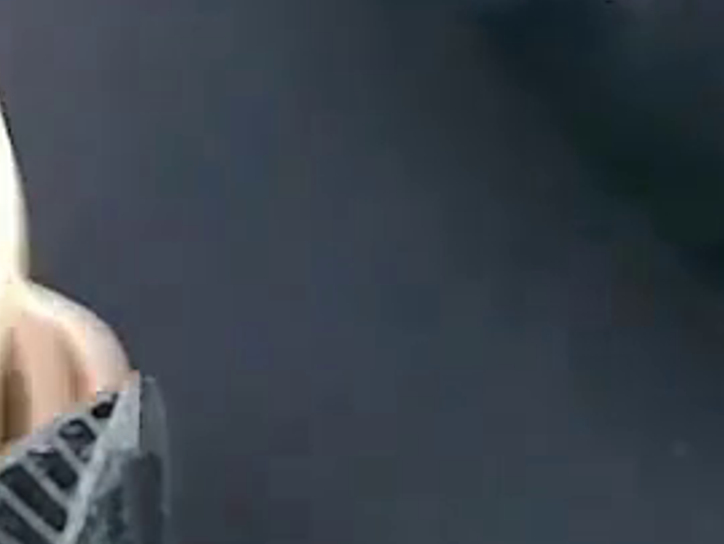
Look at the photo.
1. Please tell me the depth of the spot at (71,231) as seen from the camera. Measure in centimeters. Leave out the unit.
35.4
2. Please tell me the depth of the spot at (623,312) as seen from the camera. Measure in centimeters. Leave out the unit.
42.4
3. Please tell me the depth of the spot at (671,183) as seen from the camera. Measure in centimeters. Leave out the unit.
46.3
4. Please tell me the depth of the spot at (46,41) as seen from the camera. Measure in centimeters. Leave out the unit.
36.9
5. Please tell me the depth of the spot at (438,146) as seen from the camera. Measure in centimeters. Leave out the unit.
41.5
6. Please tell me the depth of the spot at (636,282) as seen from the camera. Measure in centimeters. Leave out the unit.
43.0
